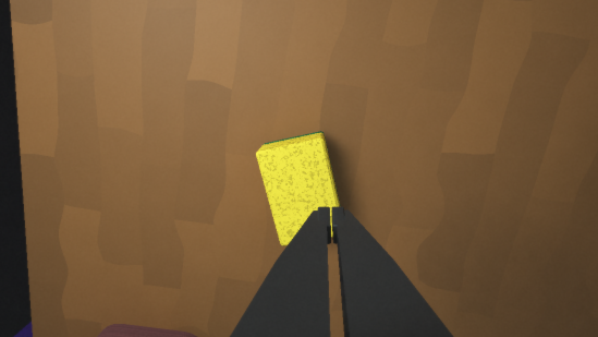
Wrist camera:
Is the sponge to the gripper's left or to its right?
left

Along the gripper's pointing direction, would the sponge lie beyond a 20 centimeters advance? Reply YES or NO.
NO

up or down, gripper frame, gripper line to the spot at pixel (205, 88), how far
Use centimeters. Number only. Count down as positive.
-5.5

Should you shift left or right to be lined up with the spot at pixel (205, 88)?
left

